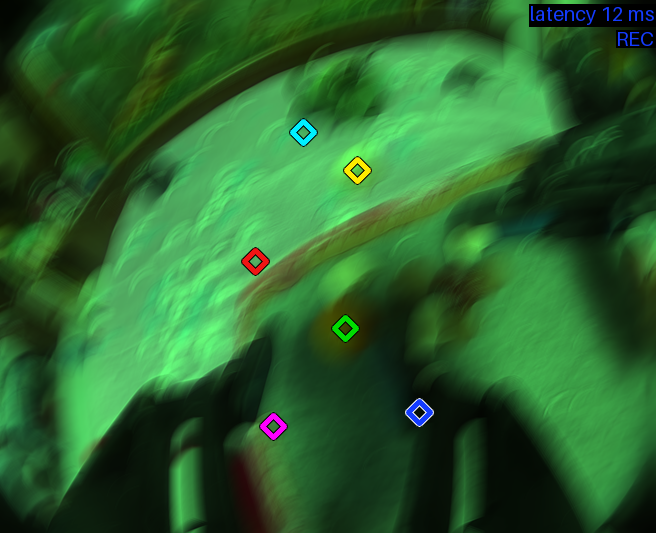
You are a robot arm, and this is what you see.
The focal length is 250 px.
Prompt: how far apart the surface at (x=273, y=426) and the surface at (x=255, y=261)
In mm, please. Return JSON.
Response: {"result_mm": 135}

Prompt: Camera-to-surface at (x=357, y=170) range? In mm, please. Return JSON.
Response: {"result_mm": 189}

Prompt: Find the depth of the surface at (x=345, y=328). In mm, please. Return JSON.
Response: {"result_mm": 127}

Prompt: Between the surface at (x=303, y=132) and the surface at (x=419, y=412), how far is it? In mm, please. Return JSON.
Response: {"result_mm": 320}

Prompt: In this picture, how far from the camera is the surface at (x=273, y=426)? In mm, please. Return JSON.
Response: {"result_mm": 139}

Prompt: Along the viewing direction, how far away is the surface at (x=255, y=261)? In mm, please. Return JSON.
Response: {"result_mm": 214}

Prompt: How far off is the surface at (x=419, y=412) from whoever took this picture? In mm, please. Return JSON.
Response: {"result_mm": 65}

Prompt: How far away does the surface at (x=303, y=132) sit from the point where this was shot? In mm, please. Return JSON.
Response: {"result_mm": 292}

